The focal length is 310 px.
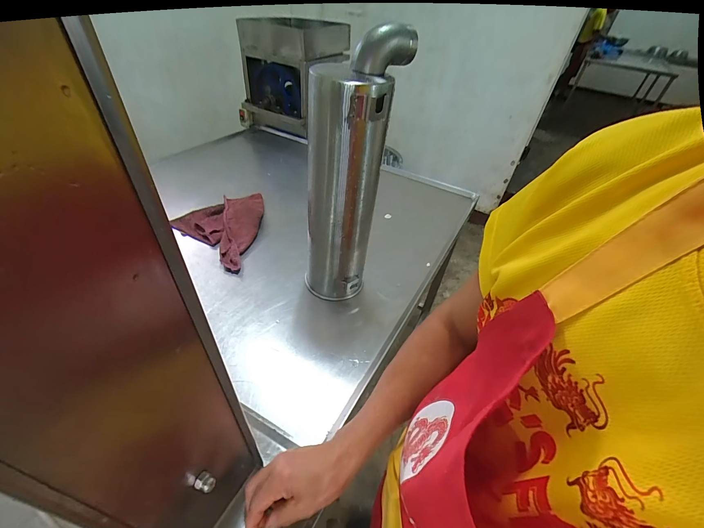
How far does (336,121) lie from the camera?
0.50 m

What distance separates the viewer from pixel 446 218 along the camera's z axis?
1.11 meters

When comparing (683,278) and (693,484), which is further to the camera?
(683,278)

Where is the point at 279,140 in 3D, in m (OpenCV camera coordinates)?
(-0.332, -0.564, 1.440)

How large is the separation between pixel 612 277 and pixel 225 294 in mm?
718

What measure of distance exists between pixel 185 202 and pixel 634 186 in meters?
1.43

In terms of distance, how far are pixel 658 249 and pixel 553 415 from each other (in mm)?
109

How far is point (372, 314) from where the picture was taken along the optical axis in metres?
0.73

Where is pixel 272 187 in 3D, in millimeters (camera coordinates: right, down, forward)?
(-335, -321, 1326)

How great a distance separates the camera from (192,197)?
1290mm

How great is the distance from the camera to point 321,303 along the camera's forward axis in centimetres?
74.9

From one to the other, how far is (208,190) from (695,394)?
1423 millimetres

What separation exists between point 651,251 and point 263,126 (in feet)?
5.25

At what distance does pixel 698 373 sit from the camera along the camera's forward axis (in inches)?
5.05

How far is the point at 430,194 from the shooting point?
1190mm

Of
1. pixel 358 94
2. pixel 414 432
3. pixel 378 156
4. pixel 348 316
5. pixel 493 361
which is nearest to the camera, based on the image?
pixel 493 361

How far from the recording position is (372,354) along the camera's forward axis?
2.135 feet

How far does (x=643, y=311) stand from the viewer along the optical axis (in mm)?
152

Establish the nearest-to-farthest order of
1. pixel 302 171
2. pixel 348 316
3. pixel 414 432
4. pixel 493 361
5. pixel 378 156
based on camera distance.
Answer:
pixel 493 361, pixel 414 432, pixel 378 156, pixel 348 316, pixel 302 171

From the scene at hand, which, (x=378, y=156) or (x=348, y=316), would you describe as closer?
(x=378, y=156)

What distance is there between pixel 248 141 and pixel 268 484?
1.34 m

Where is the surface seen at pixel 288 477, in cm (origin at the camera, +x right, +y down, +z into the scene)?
(-7.6, 25.6, 37.7)

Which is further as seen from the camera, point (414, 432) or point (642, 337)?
point (414, 432)
